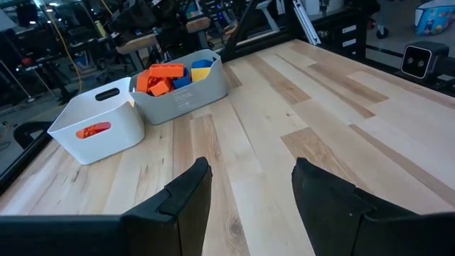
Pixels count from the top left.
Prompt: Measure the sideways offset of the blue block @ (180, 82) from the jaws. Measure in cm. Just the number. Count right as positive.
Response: -11.0

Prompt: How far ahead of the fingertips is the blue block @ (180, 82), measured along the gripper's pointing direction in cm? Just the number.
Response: 37.2

